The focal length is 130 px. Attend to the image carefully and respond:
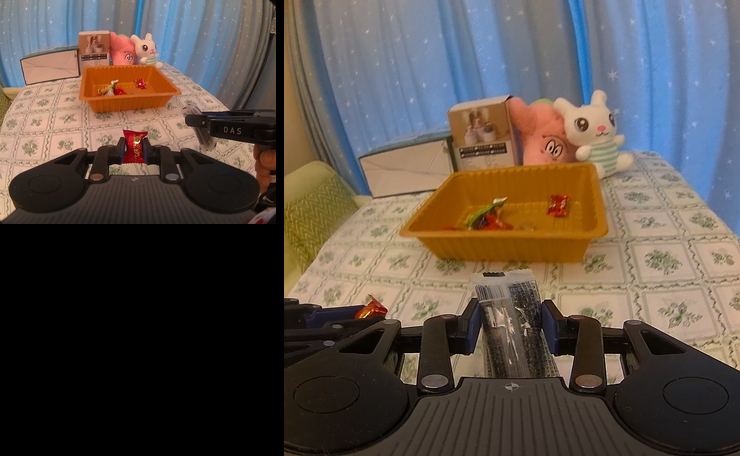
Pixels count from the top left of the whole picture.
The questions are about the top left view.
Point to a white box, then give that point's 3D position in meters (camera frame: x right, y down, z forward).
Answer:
[50, 68], at (-0.357, -0.172, 0.439)

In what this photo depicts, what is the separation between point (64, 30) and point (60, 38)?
0.202 ft

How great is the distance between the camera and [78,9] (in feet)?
1.911

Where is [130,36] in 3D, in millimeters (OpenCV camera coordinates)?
(-26, -423, 666)

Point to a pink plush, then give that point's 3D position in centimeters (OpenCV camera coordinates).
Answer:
(123, 50), at (-5.1, -26.8, 54.2)

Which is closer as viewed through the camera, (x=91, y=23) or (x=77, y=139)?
(x=77, y=139)

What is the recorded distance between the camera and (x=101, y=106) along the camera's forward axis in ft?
1.068

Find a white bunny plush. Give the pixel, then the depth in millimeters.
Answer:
[147, 49], 533 millimeters

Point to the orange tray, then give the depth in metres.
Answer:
[131,101], 0.337 metres

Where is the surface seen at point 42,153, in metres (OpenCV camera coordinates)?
(-0.208, 0.101, 0.223)

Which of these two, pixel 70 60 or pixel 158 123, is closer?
pixel 158 123

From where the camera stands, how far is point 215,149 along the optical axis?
28.0cm

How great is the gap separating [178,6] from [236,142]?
84.4 cm

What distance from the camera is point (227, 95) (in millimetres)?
1021

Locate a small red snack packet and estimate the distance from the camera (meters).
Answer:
(135,146), 0.146 meters

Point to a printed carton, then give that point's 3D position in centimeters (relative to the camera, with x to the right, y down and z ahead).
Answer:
(94,49), at (-17.1, -25.2, 48.3)

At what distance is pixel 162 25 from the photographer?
654mm

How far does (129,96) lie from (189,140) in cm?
18.8

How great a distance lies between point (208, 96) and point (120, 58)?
420mm

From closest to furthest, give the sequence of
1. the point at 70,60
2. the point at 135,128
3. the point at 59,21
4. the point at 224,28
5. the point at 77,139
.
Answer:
1. the point at 77,139
2. the point at 135,128
3. the point at 70,60
4. the point at 59,21
5. the point at 224,28

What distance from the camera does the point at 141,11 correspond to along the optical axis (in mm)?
592

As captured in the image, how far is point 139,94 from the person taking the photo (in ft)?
1.047

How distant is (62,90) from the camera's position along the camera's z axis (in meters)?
0.419
